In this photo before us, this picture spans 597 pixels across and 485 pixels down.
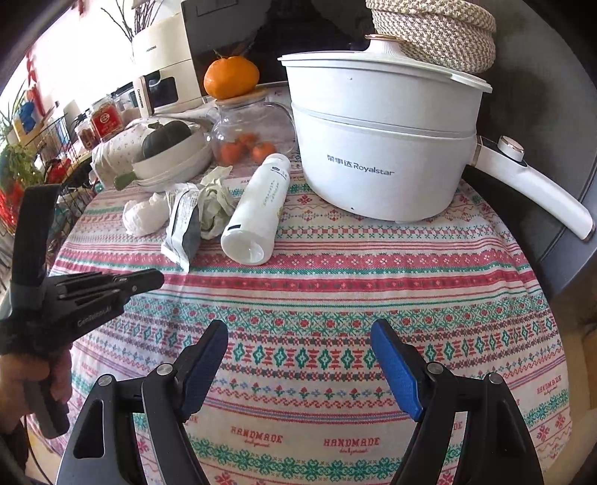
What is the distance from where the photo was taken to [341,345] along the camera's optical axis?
174 millimetres

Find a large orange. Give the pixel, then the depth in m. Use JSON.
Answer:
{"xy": [231, 76], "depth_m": 0.228}

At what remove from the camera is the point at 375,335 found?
10.8 cm

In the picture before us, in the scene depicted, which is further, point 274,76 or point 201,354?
point 274,76

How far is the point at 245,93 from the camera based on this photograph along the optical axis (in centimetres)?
26.2

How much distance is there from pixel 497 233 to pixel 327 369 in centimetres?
27.2

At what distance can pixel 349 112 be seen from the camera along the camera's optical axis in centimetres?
15.5

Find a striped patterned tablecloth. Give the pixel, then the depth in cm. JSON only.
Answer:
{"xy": [336, 283], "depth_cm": 21.0}

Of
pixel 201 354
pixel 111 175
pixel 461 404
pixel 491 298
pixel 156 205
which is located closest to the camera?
pixel 461 404

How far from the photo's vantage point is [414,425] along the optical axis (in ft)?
0.41

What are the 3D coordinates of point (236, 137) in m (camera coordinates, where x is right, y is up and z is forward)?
(-0.102, 0.197, 0.315)

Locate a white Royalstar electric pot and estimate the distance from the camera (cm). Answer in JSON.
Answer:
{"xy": [380, 149], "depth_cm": 16.9}

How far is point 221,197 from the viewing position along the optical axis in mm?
244

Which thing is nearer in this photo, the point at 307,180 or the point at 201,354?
the point at 201,354

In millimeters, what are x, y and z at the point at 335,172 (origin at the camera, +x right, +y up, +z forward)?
(35, 89, 214)

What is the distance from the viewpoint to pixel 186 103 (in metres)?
0.42

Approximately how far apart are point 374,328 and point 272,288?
0.12 meters

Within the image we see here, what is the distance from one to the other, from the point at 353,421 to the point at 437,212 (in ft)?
0.75

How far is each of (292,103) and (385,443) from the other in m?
0.33

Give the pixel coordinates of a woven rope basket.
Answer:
(433, 33)

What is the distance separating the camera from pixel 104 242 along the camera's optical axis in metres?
0.29
